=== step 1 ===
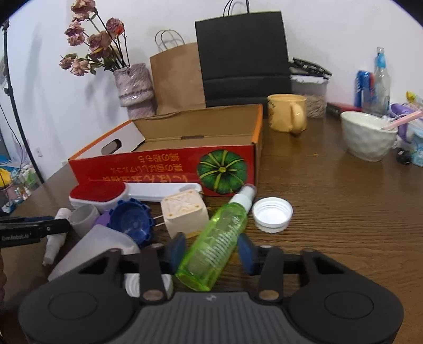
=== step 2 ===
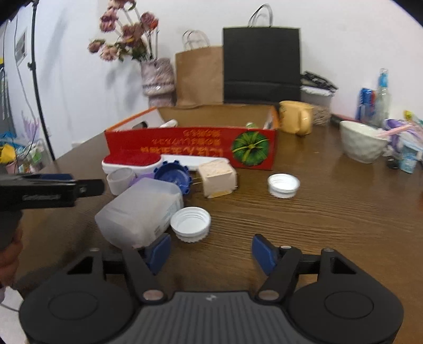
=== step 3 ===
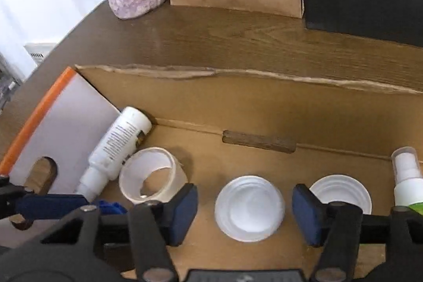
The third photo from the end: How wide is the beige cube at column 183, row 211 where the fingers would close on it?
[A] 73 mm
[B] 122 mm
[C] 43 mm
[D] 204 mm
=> C
